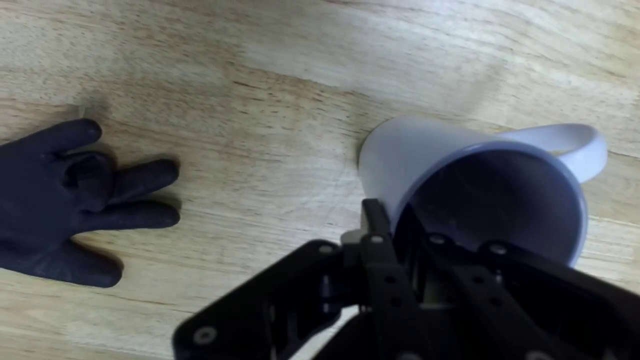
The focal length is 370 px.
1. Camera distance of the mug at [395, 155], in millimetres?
~188 millimetres
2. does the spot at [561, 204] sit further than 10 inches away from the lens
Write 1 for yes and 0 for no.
0
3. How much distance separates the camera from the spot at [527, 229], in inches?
~7.3 inches
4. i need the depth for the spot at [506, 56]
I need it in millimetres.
~252 millimetres
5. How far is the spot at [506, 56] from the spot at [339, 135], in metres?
~0.127 metres
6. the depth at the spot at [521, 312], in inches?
~3.3 inches
